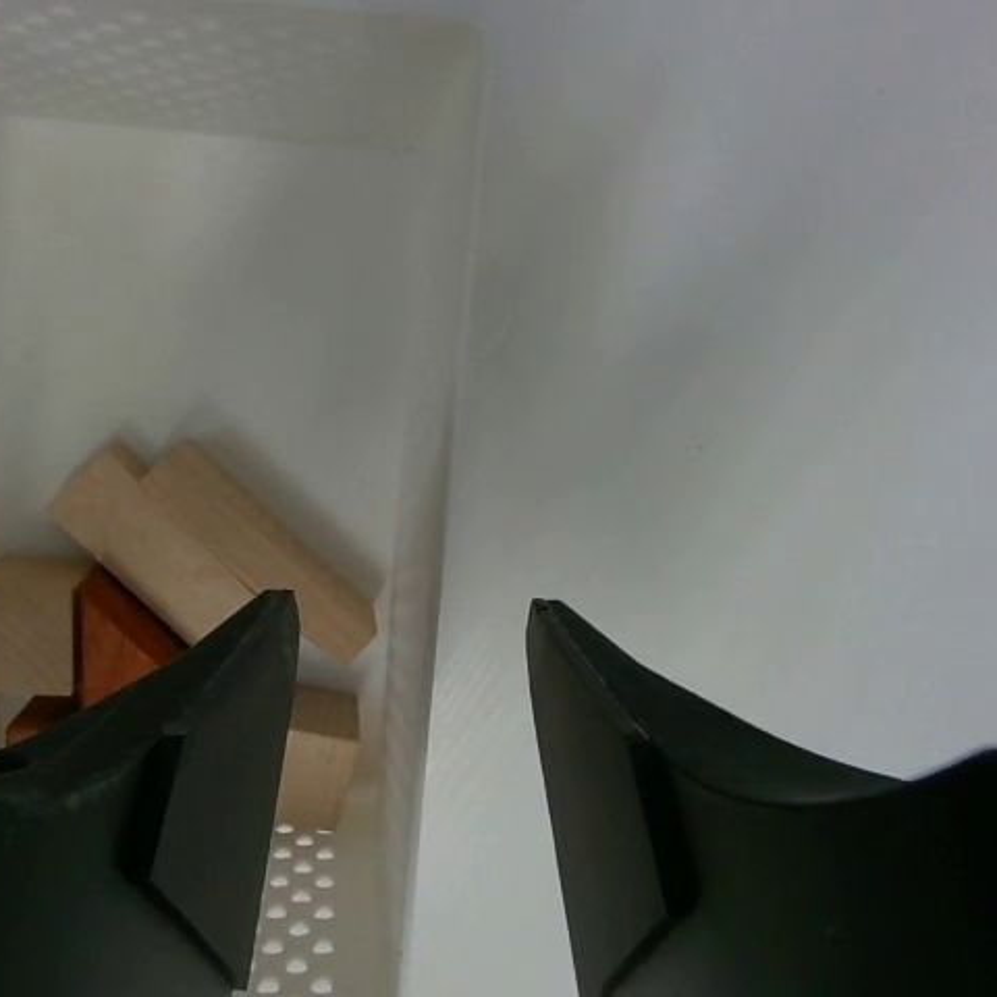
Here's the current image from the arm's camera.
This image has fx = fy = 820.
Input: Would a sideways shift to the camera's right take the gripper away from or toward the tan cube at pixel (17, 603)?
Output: away from
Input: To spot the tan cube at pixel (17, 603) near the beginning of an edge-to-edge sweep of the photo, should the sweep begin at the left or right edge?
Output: left
